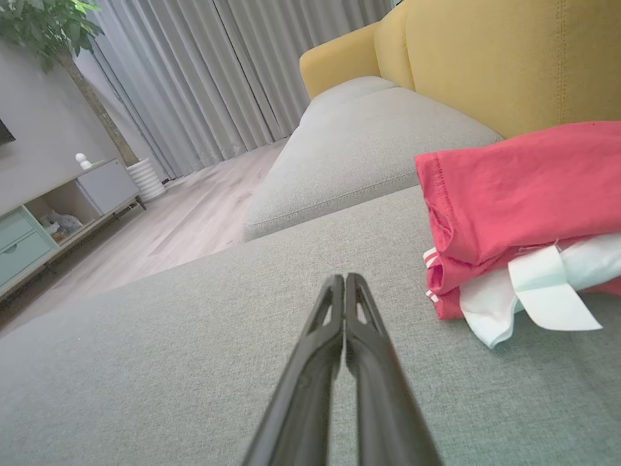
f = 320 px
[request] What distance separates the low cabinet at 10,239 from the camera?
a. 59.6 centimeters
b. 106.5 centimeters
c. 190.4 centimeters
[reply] c
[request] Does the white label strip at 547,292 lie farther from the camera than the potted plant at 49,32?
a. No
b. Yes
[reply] a
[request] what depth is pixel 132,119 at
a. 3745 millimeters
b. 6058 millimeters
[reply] a
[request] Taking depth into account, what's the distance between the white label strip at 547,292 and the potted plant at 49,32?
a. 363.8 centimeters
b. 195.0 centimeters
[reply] a
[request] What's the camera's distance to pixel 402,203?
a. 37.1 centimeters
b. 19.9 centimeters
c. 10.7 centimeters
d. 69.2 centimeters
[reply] a
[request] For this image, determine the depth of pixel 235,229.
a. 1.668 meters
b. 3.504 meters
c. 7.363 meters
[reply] a
